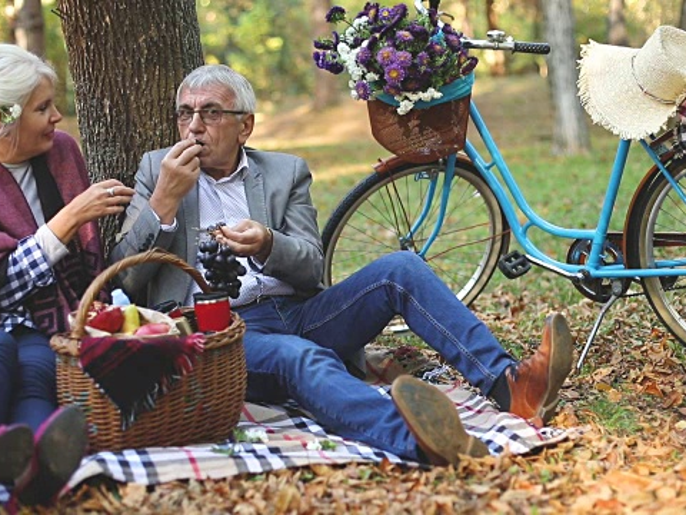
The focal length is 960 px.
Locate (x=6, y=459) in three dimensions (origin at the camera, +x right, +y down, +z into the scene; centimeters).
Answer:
(-92, 55, 264)

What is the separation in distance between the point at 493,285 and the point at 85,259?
3171 millimetres

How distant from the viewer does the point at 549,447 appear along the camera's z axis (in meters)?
3.26

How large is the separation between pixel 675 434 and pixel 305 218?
1597 mm

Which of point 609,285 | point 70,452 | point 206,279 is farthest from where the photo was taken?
point 609,285

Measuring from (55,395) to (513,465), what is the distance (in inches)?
60.3

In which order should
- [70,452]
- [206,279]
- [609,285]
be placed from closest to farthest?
[70,452], [206,279], [609,285]

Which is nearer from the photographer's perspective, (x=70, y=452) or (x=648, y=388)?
(x=70, y=452)

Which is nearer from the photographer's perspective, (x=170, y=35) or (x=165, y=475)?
(x=165, y=475)

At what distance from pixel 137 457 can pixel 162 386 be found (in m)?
0.24

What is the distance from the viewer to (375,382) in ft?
13.2

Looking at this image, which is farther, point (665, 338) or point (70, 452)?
point (665, 338)

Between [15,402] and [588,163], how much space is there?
10649 millimetres

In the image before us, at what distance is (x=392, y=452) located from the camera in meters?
3.16

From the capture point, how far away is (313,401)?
3.32m

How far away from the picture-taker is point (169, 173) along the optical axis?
3.47 meters

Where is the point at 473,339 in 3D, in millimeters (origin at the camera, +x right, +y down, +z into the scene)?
(475, 298, 3494)

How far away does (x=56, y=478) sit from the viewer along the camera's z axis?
2.74 meters

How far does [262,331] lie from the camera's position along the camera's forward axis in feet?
12.2

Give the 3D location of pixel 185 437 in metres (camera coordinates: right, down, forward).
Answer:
(-0.52, 0.59, 3.16)

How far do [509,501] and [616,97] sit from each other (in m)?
1.81

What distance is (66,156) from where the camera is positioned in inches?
142

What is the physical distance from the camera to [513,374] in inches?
136
